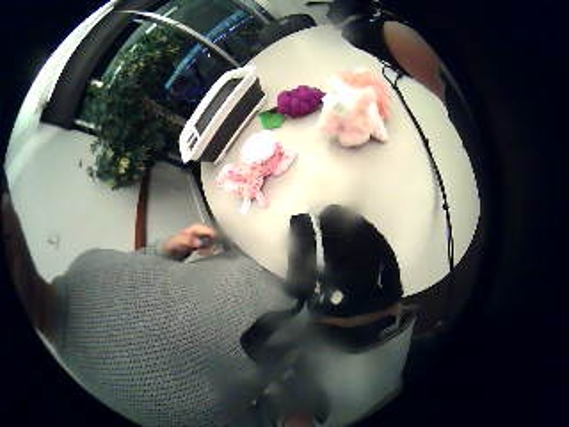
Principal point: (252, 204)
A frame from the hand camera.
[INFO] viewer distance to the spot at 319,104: 10.4 in
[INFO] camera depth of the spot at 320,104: 10.5 in
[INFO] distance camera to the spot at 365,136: 6.8 in
